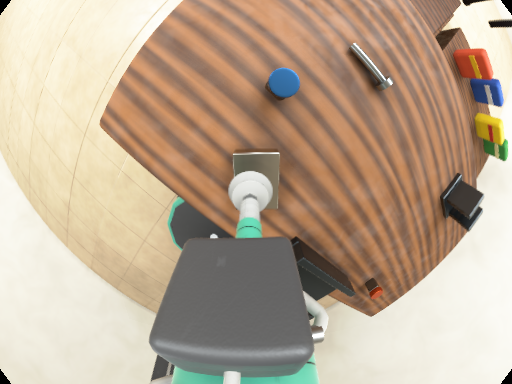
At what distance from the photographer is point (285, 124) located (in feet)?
0.870

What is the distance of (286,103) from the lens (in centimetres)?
25.1

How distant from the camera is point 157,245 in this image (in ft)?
4.504

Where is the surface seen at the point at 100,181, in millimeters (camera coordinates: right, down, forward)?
(-1223, -83, 1119)

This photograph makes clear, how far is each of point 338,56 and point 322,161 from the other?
17.6 centimetres

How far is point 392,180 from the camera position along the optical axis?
1.000ft

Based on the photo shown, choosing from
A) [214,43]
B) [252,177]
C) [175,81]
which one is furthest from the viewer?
[175,81]

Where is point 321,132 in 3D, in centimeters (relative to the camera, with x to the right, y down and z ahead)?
(10.2, -9.3, 27.0)

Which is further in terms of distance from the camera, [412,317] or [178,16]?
[412,317]

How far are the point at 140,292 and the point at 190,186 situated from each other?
7.398 feet

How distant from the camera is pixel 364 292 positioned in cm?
46.6

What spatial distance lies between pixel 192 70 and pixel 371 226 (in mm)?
447

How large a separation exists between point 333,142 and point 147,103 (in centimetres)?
30.7

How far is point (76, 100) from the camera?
829 mm

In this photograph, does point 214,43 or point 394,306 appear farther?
point 394,306

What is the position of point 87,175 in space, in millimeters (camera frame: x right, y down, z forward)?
(-1378, -135, 1092)

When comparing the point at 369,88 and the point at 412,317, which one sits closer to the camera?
the point at 369,88

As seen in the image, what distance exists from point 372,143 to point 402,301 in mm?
1886

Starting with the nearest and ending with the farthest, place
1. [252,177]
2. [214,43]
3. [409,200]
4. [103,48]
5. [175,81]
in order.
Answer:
[252,177], [214,43], [175,81], [409,200], [103,48]

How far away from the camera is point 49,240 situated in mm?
1290

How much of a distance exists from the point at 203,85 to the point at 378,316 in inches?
85.14

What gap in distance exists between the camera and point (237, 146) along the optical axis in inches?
10.98

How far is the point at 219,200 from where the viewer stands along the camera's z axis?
31.8 cm
